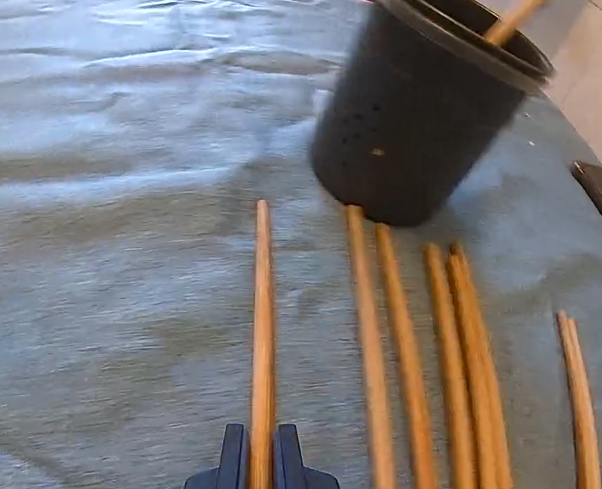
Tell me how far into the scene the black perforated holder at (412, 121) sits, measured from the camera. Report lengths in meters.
0.160 m.

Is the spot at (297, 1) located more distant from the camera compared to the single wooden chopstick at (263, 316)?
yes

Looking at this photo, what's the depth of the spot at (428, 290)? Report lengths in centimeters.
Approximately 18.4 cm.

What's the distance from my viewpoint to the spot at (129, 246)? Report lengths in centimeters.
Depth: 15.3 cm.

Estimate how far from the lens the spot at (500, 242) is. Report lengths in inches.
Its depth is about 8.8 in.

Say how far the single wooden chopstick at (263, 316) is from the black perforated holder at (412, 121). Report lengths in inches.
I get 3.7 in.

